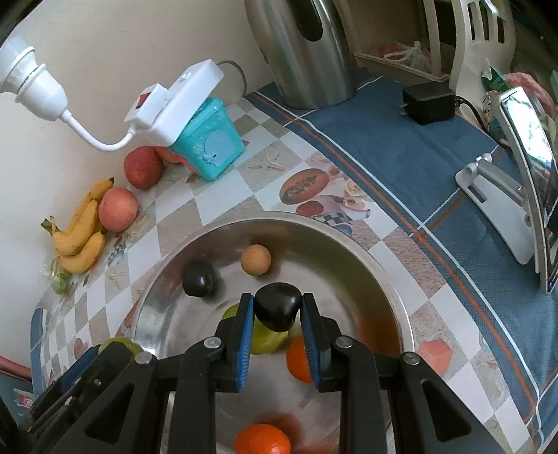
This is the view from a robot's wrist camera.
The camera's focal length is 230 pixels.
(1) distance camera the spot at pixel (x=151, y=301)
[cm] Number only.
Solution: 18.4
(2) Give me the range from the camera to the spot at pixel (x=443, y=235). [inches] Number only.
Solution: 5.9
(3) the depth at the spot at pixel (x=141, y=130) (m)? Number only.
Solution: 0.183
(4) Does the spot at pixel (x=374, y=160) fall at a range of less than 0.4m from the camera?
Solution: Yes
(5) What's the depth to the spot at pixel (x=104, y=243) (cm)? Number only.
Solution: 32.5
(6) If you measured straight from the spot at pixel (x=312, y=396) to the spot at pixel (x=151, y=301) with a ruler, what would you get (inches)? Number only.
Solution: 6.6
